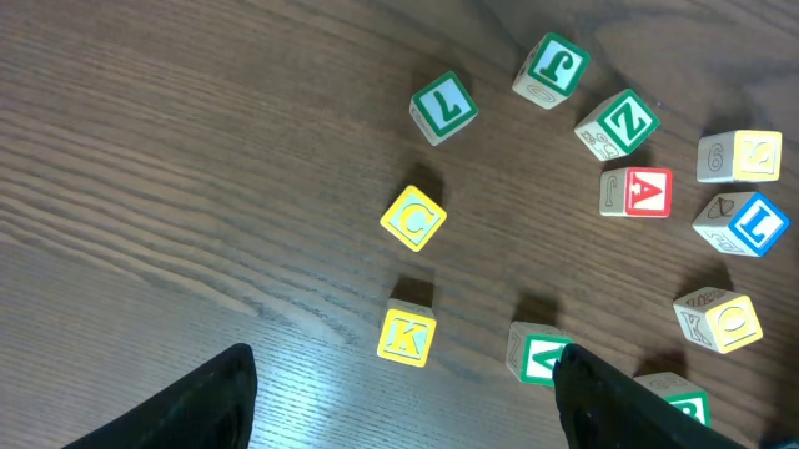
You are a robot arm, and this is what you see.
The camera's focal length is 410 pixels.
Sweeping your eyes across the image from left to right, which do you reach first, the yellow cube seen at (415, 217) or the block seen at (742, 223)? Answer: the yellow cube
Printed on a clear overhead transparency and flipped over, which side of the yellow cube seen at (415, 217) would the block seen at (742, 223) show up on, left or right? Answer: left
